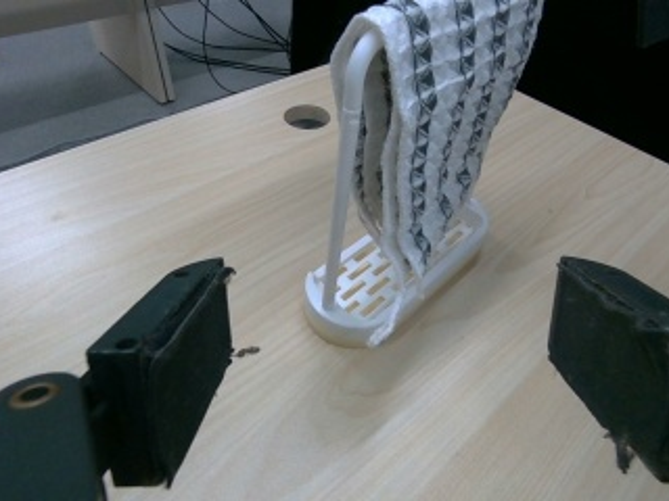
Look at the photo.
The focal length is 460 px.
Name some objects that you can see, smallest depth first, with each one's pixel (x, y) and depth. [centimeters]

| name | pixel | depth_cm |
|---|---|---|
| patterned white cloth | [444, 74] | 18.8 |
| white towel rack | [350, 297] | 30.8 |

